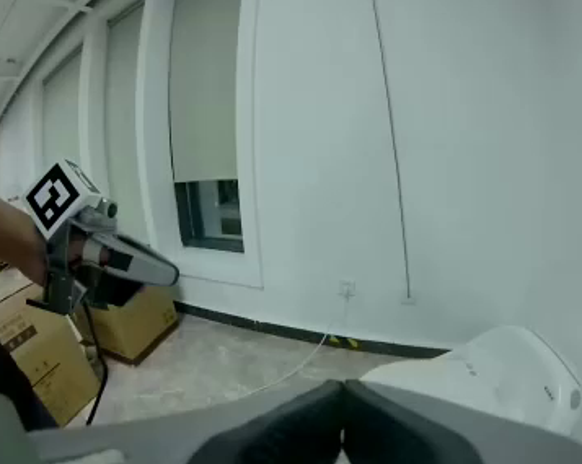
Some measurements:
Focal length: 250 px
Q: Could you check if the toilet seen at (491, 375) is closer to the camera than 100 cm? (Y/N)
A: Y.
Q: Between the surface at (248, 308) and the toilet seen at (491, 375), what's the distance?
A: ~142.8 cm
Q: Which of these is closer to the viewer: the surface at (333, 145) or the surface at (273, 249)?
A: The surface at (333, 145), I think.
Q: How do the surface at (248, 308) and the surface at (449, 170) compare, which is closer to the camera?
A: The nearer one is the surface at (449, 170).
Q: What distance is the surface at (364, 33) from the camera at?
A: Somewhere near 99.4 cm.
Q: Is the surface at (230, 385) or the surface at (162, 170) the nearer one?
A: It looks like the surface at (230, 385) is nearer.
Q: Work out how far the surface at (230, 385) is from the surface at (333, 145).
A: Somewhere around 133.7 cm.
